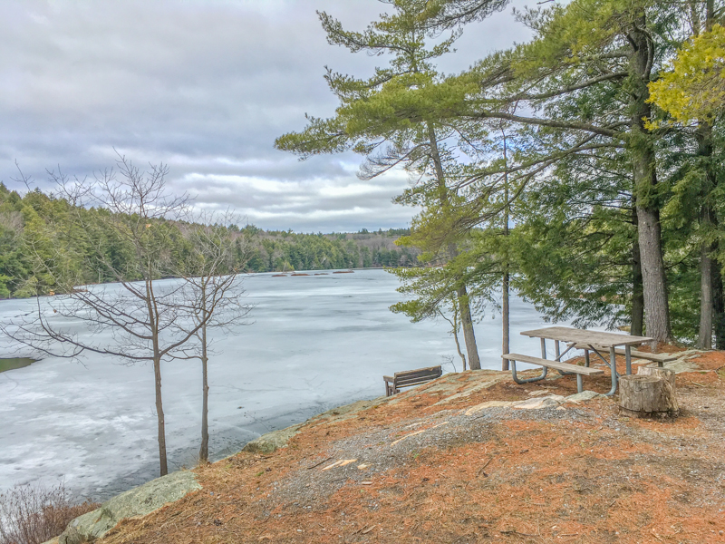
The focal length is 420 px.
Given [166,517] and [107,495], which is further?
[107,495]

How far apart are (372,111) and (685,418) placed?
519 centimetres

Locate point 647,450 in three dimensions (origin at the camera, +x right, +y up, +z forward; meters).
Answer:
(2.16, -1.35, 3.21)

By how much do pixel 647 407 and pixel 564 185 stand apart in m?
5.76

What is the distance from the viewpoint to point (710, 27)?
582cm

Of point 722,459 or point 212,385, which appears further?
point 212,385

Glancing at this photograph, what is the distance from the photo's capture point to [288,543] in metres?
2.62

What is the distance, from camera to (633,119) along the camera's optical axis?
7492mm

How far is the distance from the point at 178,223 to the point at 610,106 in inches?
347

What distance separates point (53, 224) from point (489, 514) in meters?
7.04

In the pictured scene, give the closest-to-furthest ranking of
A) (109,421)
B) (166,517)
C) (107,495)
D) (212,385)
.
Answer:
(166,517) < (107,495) < (109,421) < (212,385)

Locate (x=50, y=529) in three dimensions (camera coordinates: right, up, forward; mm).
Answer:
(-3777, -3108, 5121)

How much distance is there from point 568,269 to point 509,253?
1294mm

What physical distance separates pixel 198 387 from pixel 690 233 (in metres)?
12.7

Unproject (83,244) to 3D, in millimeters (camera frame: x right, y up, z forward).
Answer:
(-4222, 419, 6414)

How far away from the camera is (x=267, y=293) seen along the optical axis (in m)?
45.0

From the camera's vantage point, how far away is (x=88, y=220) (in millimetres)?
6594

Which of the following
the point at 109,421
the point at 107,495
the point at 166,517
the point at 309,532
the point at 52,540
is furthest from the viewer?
the point at 109,421

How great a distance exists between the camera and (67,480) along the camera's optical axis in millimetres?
7148

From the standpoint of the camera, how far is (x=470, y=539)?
2.37 meters

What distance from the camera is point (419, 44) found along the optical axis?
10.5 metres

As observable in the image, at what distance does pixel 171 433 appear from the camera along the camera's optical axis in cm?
923

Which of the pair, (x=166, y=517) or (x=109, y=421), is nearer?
(x=166, y=517)
